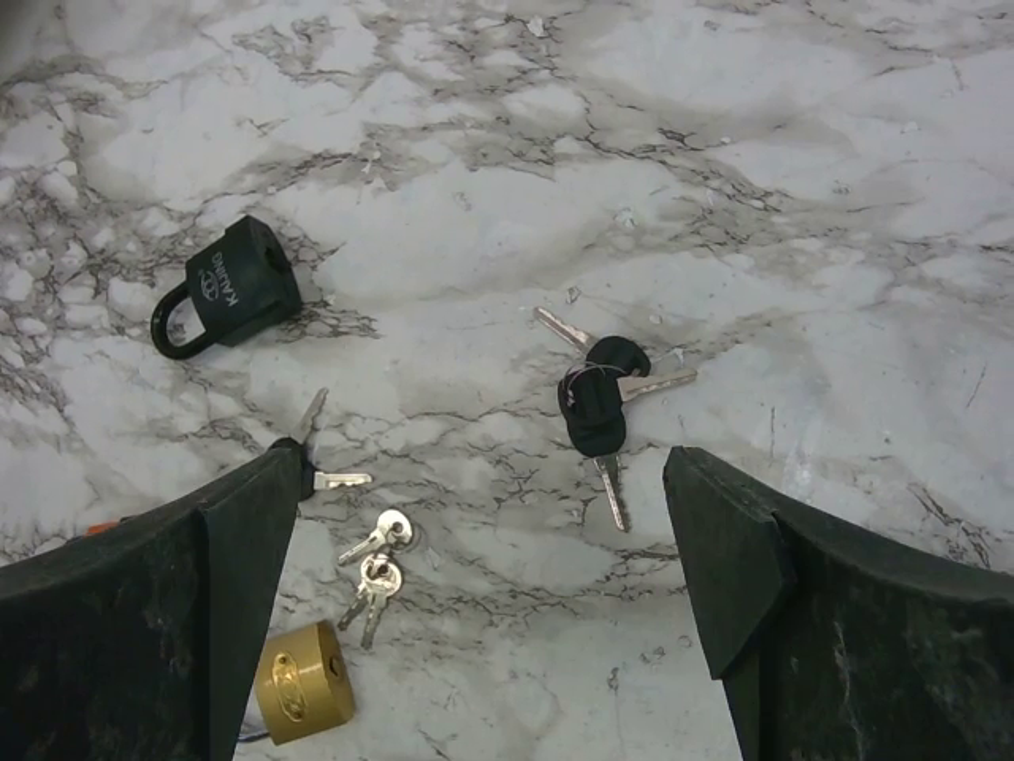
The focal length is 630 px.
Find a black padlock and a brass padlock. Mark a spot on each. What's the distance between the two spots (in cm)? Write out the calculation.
Black padlock: pixel (241, 286), depth ≈ 32.0 cm
Brass padlock: pixel (301, 685), depth ≈ 29.1 cm
Gap in the image plane ≈ 19.6 cm
Depth gap = 32.0 - 29.1 = 2.9 cm
Distance = sqrt(gap in the image plane^2 + depth gap^2) = sqrt(19.6^2 + 2.9^2) = 19.8 cm
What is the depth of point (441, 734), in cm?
29.0
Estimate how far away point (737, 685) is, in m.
0.107
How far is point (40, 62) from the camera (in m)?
0.418
